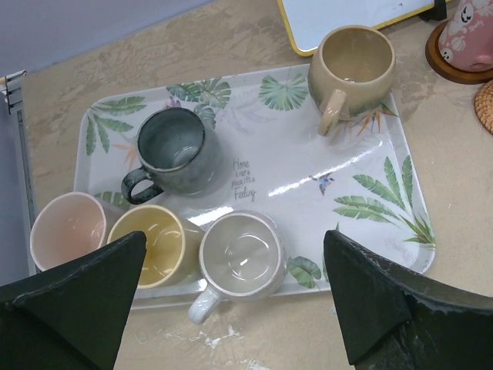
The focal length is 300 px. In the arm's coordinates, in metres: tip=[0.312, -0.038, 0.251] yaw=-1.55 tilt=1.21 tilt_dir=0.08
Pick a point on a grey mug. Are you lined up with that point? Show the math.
Grey mug: pixel (180, 154)
Where the gripper would land if lowered straight down: (266, 275)
Error right in the picture ≈ -0.114 m
Error up in the picture ≈ 0.158 m
Picture right, in the arm's axes = (cos(yaw), sin(yaw)) = (cos(-1.55), sin(-1.55)) = (0.021, -1.000)
Picture up, in the arm's axes = (-sin(yaw), cos(yaw)) = (1.000, 0.021)
Move = error right × picture right + error up × picture up = -0.114 × (0.021, -1.000) + 0.158 × (1.000, 0.021) = (0.156, 0.117) m
Target = tip + move = (0.312, -0.038) + (0.156, 0.117) = (0.468, 0.079) m
Length of the move = √(0.156² + 0.117²) = 0.195 m
Lined up (within 0.02 m)? 0.195 ≥ 0.02, so no
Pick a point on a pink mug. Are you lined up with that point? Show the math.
Pink mug: pixel (466, 38)
Where the gripper would land if lowered straight down: (266, 275)
Error right in the picture ≈ 0.257 m
Error up in the picture ≈ 0.276 m
Picture right, in the arm's axes = (cos(yaw), sin(yaw)) = (cos(-1.55), sin(-1.55)) = (0.021, -1.000)
Picture up, in the arm's axes = (-sin(yaw), cos(yaw)) = (1.000, 0.021)
Move = error right × picture right + error up × picture up = 0.257 × (0.021, -1.000) + 0.276 × (1.000, 0.021) = (0.281, -0.251) m
Target = tip + move = (0.312, -0.038) + (0.281, -0.251) = (0.593, -0.289) m
Length of the move = √(0.281² + (-0.251)²) = 0.377 m
Lined up (within 0.02 m)? 0.377 ≥ 0.02, so no
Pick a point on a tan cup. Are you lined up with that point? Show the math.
Tan cup: pixel (351, 72)
Where the gripper would land if lowered straight down: (266, 275)
Error right in the picture ≈ 0.121 m
Error up in the picture ≈ 0.262 m
Picture right, in the arm's axes = (cos(yaw), sin(yaw)) = (cos(-1.55), sin(-1.55)) = (0.021, -1.000)
Picture up, in the arm's axes = (-sin(yaw), cos(yaw)) = (1.000, 0.021)
Move = error right × picture right + error up × picture up = 0.121 × (0.021, -1.000) + 0.262 × (1.000, 0.021) = (0.265, -0.115) m
Target = tip + move = (0.312, -0.038) + (0.265, -0.115) = (0.577, -0.153) m
Length of the move = √(0.265² + (-0.115)²) = 0.289 m
Lined up (within 0.02 m)? 0.289 ≥ 0.02, so no
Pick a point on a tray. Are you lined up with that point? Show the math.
Tray: pixel (350, 181)
Where the gripper would land if lowered straight down: (266, 275)
Error right in the picture ≈ 0.107 m
Error up in the picture ≈ 0.115 m
Picture right, in the arm's axes = (cos(yaw), sin(yaw)) = (cos(-1.55), sin(-1.55)) = (0.021, -1.000)
Picture up, in the arm's axes = (-sin(yaw), cos(yaw)) = (1.000, 0.021)
Move = error right × picture right + error up × picture up = 0.107 × (0.021, -1.000) + 0.115 × (1.000, 0.021) = (0.117, -0.105) m
Target = tip + move = (0.312, -0.038) + (0.117, -0.105) = (0.429, -0.143) m
Length of the move = √(0.117² + (-0.105)²) = 0.157 m
Lined up (within 0.02 m)? 0.157 ≥ 0.02, so no
